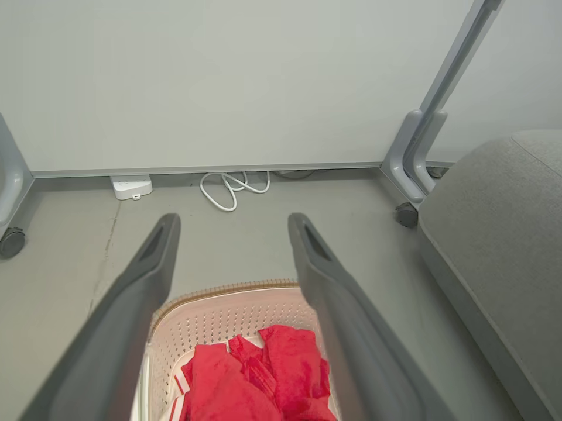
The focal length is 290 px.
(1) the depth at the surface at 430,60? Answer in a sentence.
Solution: In camera coordinates, the surface at 430,60 has a depth of 64.5 cm.
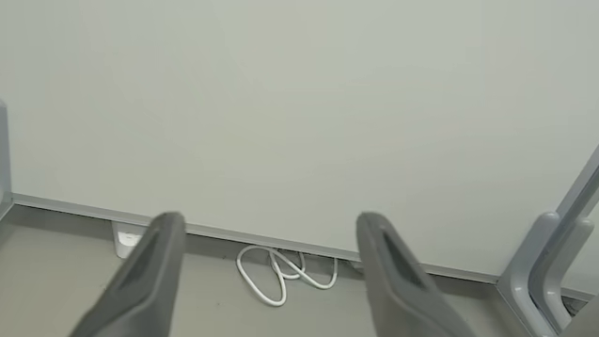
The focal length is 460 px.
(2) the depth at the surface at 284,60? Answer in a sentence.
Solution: In camera coordinates, the surface at 284,60 has a depth of 65.8 cm.
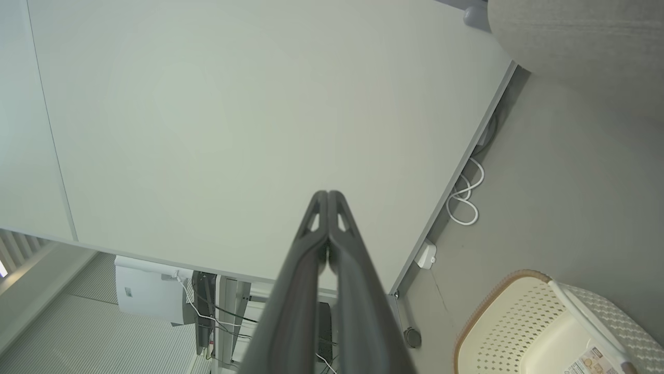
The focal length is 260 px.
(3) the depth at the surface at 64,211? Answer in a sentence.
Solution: In camera coordinates, the surface at 64,211 has a depth of 77.9 cm.
